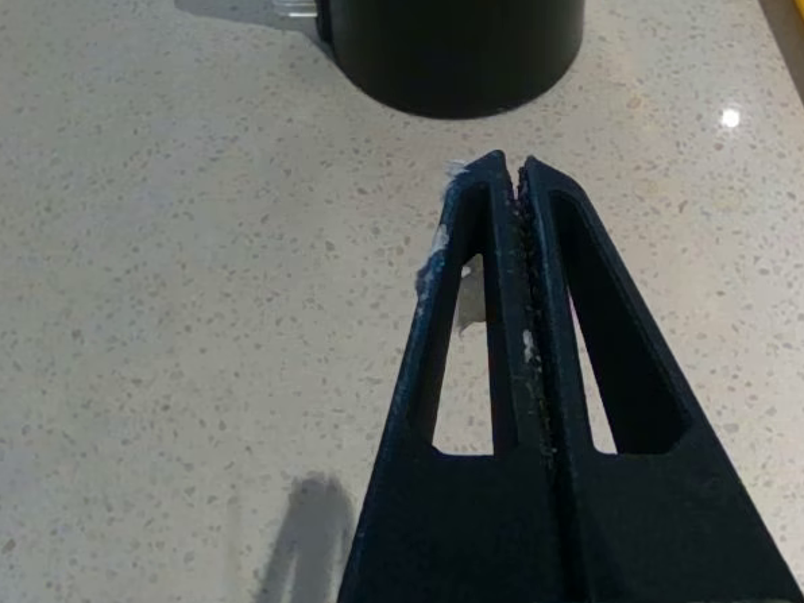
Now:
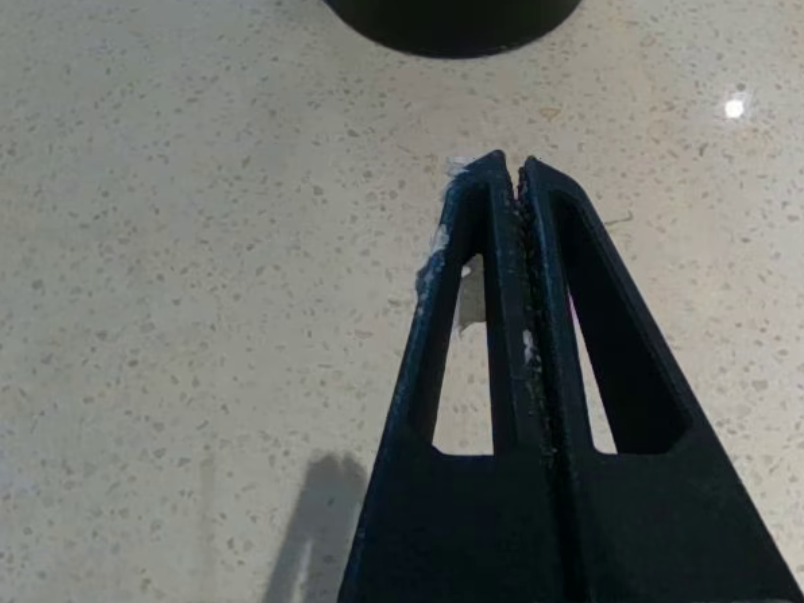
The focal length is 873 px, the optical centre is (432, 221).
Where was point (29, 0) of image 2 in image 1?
[61, 63]
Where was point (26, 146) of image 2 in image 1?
[62, 203]
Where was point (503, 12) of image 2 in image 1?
[500, 79]
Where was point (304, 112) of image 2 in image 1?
[317, 171]
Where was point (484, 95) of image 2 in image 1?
[483, 154]
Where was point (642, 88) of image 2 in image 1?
[628, 147]
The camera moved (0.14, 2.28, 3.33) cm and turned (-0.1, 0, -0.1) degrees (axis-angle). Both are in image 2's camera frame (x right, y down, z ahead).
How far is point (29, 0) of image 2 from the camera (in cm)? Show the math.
Same point in image 1: (61, 63)
Lens distortion: small
Corrected for the turn = (61, 63) rotated by (0.1, 0, 0.1) degrees = (61, 61)
Disparity in y = 61 - 0 = 61 px
Pixels from centre = 61 - 221 = -160 px
Depth = (focal length * move down - pixels from centre * move ahead) / disparity = (873 * 2.28 - (-160) * 3.33) / 61 = (1990.44 - (-532.8)) / 61 = 2523.24 / 61 = 41.4 cm
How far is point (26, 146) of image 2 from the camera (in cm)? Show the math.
Same point in image 1: (62, 203)
Lens distortion: small
Corrected for the turn = (62, 203) rotated by (0.1, 0, 0.1) degrees = (62, 201)
Disparity in y = 201 - 146 = 55 px
Pixels from centre = 201 - 221 = -20 px
Depth = (focal length * move down - pixels from centre * move ahead) / disparity = (873 * 2.28 - (-20) * 3.33) / 55 = (1990.44 - (-66.6)) / 55 = 2057.04 / 55 = 37.4 cm
